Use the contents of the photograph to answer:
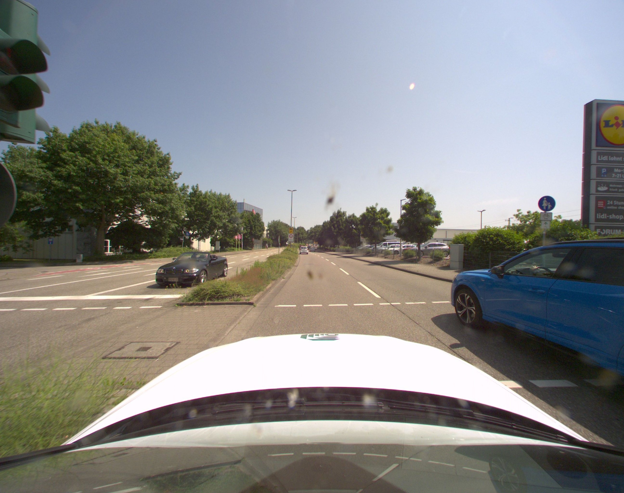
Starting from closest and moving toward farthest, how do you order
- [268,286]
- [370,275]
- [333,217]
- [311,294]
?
1. [311,294]
2. [268,286]
3. [370,275]
4. [333,217]

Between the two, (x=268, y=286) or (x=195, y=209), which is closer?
(x=268, y=286)

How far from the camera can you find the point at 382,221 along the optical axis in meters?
31.9

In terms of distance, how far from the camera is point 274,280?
393 inches

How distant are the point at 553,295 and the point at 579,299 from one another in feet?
0.87

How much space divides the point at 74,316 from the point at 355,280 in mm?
9064

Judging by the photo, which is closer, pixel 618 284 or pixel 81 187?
pixel 618 284

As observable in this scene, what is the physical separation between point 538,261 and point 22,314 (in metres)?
10.3

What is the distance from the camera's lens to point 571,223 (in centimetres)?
1008

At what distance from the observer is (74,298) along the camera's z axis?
7037 mm

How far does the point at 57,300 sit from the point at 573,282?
11340 mm

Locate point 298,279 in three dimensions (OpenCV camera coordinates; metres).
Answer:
(-0.83, 1.60, 10.90)

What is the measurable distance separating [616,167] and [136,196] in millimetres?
34553

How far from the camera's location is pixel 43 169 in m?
1.92

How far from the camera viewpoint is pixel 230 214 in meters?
55.3

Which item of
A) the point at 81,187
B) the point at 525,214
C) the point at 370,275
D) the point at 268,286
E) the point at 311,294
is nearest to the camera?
the point at 311,294

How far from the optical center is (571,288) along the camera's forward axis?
265cm

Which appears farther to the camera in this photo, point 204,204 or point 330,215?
point 330,215

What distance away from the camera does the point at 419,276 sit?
11.4 m

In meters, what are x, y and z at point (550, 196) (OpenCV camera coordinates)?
(8.85, -1.82, 8.81)

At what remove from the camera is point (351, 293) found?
7.58 meters

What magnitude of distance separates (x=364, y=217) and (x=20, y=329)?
105 feet

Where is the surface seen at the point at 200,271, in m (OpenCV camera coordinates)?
(-4.55, 1.03, 9.19)
